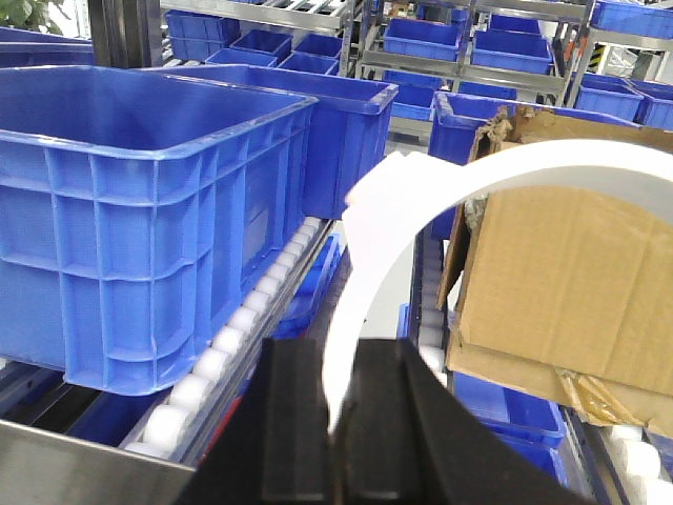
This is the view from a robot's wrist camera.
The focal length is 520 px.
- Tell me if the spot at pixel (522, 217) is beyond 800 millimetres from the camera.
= No
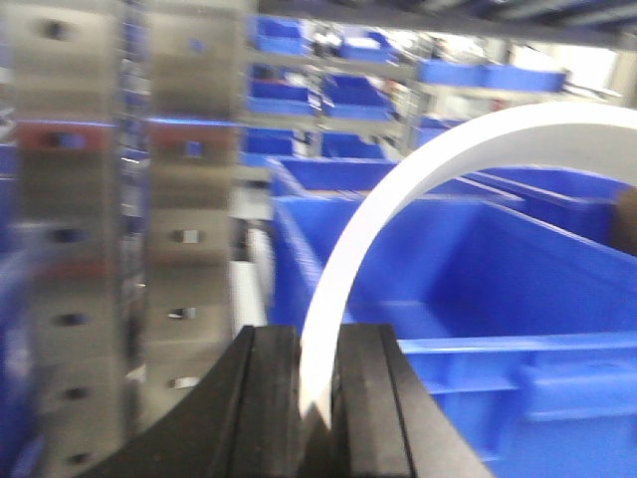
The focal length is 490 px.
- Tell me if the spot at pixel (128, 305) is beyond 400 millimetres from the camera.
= No
